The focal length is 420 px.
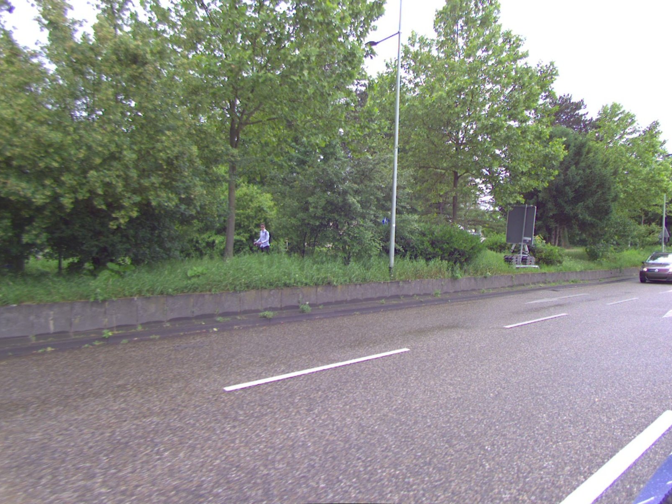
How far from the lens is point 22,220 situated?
24.5 ft

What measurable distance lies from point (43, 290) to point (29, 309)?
0.43m

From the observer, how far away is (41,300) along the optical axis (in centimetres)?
690

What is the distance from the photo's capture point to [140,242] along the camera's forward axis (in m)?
8.58

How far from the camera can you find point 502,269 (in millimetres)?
15752

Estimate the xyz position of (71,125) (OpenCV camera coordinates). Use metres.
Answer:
(-4.28, -1.97, 6.89)

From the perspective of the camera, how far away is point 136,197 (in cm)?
709

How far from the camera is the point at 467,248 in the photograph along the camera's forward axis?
14.2m

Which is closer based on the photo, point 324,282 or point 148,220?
point 148,220

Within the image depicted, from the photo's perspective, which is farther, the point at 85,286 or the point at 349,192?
the point at 349,192

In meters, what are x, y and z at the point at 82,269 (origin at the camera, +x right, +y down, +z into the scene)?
(-5.09, 0.35, 8.59)

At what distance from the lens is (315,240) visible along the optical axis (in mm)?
12804

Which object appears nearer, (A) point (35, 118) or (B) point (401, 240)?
(A) point (35, 118)

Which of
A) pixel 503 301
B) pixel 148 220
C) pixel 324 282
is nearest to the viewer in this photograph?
pixel 148 220

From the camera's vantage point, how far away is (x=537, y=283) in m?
17.3

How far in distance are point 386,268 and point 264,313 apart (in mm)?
4357

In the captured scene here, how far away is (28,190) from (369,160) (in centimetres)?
765

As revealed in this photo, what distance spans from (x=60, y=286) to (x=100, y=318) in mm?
800

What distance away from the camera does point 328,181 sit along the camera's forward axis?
39.4ft

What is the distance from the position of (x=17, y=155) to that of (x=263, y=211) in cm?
1450

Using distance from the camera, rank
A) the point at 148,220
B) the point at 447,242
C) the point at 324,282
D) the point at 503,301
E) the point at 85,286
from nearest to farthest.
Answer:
the point at 85,286 → the point at 148,220 → the point at 324,282 → the point at 503,301 → the point at 447,242

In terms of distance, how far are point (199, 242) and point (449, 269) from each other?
11972 mm

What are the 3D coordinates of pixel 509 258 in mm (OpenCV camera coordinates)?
(7320, 277, 17319)
